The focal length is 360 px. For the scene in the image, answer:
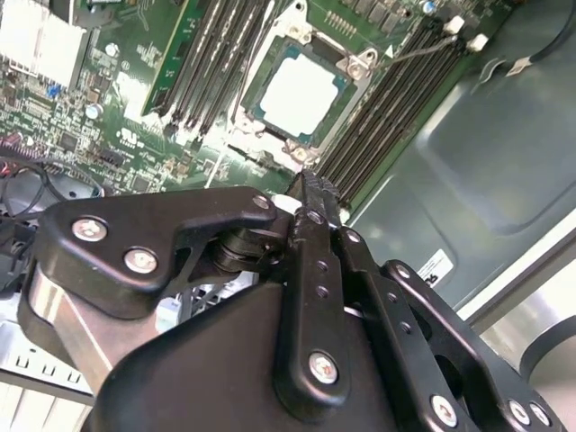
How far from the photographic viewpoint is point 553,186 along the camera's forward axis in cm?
15.3

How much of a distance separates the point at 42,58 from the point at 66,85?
19 mm

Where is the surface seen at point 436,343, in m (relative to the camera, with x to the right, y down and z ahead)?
(0.043, 0.037, 0.101)

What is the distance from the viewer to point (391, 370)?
74 millimetres

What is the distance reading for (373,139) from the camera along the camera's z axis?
0.875ft

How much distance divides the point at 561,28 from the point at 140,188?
28.9 centimetres

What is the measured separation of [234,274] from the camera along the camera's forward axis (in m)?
0.11

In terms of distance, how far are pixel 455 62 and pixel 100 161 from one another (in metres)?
0.27

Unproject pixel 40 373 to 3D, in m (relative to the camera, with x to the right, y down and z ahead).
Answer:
(-0.190, 0.123, 0.273)

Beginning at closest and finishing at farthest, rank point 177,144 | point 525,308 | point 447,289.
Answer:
point 447,289, point 177,144, point 525,308

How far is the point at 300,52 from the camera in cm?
23.1

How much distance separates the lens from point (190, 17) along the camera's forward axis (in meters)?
0.20

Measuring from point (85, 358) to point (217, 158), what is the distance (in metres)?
0.22

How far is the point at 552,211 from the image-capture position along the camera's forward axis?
5.72 inches

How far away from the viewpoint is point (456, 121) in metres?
0.24

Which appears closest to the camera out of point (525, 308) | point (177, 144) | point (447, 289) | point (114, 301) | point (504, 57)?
point (114, 301)

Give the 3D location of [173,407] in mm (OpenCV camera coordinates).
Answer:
(-16, 28, 52)

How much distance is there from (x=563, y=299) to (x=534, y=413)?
26.6 centimetres

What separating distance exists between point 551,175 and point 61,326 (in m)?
0.19

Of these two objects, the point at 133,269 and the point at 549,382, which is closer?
the point at 133,269

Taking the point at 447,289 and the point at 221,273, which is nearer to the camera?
the point at 221,273

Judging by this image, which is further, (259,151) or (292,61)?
(259,151)

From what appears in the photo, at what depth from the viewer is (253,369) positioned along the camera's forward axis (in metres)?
0.06
